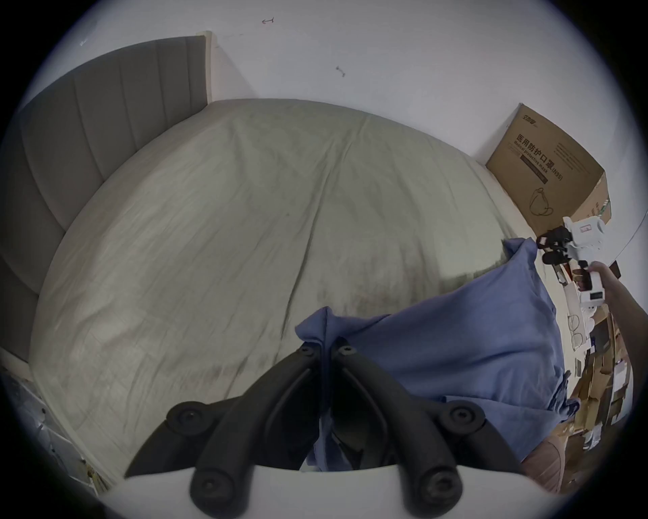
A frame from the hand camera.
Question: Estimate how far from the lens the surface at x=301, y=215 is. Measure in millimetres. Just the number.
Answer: 244

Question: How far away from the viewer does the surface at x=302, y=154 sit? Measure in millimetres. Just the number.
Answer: 336

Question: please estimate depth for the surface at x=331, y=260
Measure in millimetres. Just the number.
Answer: 214

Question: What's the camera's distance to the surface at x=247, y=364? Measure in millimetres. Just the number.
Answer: 141

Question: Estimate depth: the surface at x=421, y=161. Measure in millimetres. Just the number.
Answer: 444

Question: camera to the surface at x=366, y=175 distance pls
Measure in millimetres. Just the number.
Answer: 329

